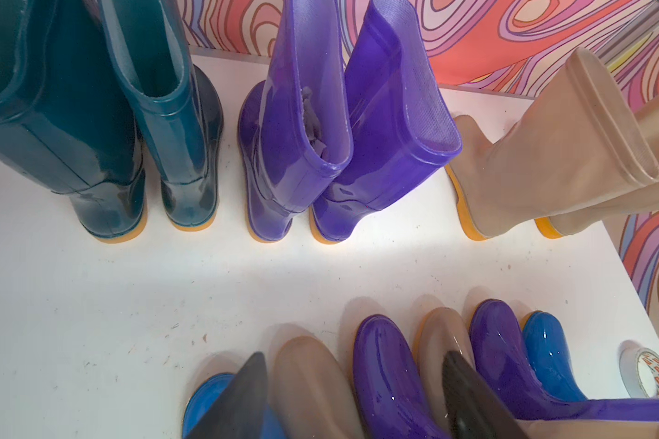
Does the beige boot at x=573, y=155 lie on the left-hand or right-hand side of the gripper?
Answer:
right
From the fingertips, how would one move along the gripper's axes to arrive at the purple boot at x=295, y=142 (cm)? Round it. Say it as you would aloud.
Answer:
left by four centimetres; up by three centimetres; forward by thirteen centimetres
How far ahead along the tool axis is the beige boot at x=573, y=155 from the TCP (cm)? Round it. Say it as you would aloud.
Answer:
twenty-eight centimetres
